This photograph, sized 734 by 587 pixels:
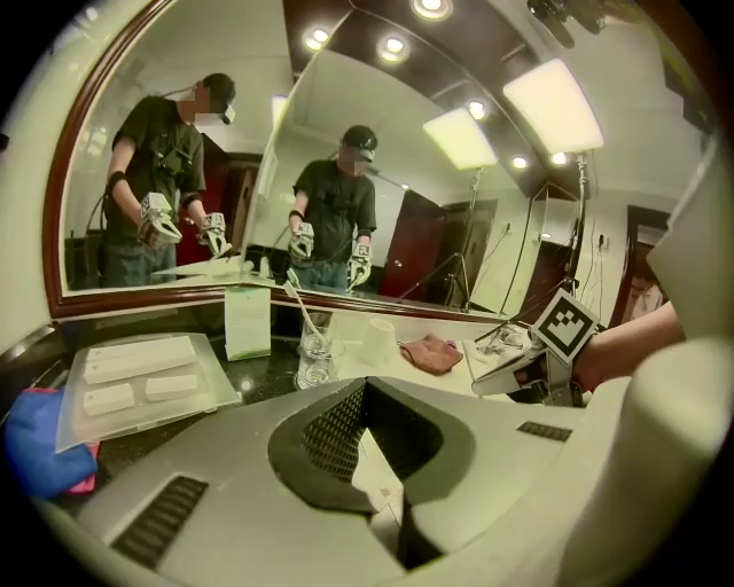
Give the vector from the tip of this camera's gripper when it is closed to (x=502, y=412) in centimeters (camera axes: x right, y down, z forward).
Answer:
(4.7, -0.6, -6.2)

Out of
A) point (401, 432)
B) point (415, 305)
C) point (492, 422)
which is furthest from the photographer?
point (415, 305)

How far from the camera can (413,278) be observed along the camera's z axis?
2.119m

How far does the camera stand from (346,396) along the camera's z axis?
8.2 centimetres

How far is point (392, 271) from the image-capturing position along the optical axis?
1988 millimetres

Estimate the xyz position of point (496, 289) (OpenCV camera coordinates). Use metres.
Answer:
(1.215, -0.008, 1.339)

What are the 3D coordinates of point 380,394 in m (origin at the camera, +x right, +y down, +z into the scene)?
(0.010, 0.058, 0.086)

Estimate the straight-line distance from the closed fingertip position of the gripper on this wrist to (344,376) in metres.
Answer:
0.283

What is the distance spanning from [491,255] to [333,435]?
1900 mm

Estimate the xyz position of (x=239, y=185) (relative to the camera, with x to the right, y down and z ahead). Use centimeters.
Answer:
(-151.6, -130.3, 167.4)

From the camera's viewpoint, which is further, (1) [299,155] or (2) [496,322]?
(1) [299,155]

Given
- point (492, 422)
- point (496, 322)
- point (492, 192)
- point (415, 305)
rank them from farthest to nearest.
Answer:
point (492, 192) → point (496, 322) → point (415, 305) → point (492, 422)

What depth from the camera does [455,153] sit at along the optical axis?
0.824 meters

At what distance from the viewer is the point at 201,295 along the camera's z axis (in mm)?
273

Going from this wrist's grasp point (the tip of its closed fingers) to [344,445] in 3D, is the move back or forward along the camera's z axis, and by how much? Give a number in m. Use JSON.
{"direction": "back", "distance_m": 0.038}

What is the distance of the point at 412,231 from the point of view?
6.362 feet

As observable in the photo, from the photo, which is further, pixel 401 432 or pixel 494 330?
pixel 494 330

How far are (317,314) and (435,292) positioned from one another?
225.2cm

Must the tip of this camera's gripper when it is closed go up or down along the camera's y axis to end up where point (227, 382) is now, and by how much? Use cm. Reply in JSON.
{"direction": "down", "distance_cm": 9.0}

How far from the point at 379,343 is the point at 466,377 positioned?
0.306 metres

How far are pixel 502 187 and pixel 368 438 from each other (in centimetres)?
221.9

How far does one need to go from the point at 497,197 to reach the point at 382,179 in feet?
4.588

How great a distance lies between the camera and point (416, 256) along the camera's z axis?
2.053 meters

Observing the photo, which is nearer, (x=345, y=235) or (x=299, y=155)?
(x=345, y=235)

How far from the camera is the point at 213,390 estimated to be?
0.181 meters

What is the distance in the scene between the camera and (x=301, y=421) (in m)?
0.054

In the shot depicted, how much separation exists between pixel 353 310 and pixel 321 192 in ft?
2.589
